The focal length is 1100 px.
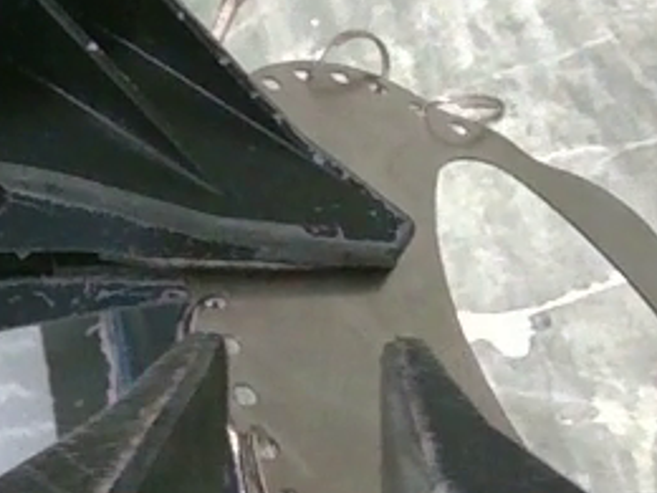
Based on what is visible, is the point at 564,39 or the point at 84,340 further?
the point at 84,340

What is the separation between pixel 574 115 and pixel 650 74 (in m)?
0.026

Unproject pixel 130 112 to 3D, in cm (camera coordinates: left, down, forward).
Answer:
(3.3, -2.3, 18.5)

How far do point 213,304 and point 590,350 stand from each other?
0.155 m

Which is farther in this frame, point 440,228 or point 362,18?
point 362,18

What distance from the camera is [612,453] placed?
0.306m

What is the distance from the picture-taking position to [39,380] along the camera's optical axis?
509 mm

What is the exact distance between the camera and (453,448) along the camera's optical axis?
99 mm

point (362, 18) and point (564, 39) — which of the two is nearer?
point (564, 39)

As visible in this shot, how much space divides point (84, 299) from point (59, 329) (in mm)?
327

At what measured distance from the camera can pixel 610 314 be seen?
307 mm

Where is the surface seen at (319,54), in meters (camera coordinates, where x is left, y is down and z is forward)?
(0.003, -0.068, 0.390)

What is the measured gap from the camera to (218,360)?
141mm

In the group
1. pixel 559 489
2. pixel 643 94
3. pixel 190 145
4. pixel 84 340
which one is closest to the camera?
pixel 559 489

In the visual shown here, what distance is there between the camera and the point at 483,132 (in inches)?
13.19

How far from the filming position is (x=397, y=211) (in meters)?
0.203

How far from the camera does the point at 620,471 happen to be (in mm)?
304

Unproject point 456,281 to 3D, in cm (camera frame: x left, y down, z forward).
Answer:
(-4.0, 1.1, 34.6)

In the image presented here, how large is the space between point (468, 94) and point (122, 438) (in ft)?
0.838

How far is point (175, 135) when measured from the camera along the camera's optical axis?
0.614 feet

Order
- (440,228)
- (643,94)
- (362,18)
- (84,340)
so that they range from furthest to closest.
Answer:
(84,340) > (362,18) > (440,228) > (643,94)

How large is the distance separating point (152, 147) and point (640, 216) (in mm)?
163

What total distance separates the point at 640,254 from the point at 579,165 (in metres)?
0.032
